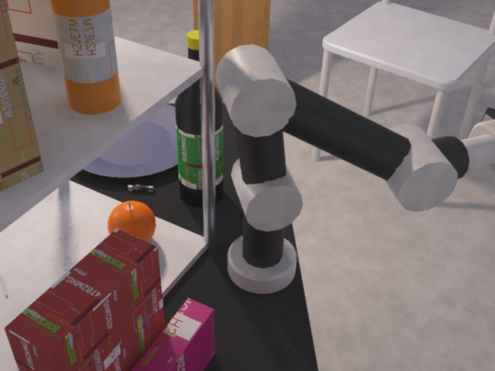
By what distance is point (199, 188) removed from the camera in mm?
1047

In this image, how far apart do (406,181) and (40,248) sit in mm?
564

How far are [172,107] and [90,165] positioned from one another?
23.3cm

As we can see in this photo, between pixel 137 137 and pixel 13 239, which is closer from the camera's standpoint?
pixel 13 239

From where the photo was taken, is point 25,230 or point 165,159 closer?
point 25,230

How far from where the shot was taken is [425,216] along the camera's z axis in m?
2.006

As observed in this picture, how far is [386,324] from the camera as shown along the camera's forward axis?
5.465ft

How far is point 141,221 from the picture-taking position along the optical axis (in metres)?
0.938

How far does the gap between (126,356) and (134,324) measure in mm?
42

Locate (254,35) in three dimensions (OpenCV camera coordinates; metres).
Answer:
(0.025, -0.567, 2.362)

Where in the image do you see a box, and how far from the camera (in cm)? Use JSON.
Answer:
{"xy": [94, 311], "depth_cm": 61.9}

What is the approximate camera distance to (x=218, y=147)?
3.326ft

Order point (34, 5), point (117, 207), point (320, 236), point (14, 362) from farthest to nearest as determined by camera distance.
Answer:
point (320, 236) > point (117, 207) > point (14, 362) > point (34, 5)

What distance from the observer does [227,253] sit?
38.95 inches

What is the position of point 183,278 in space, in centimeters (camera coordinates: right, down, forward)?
(-9.6, 14.1, 94.6)

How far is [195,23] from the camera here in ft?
7.603

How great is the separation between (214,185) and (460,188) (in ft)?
4.676

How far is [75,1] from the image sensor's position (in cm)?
62.0
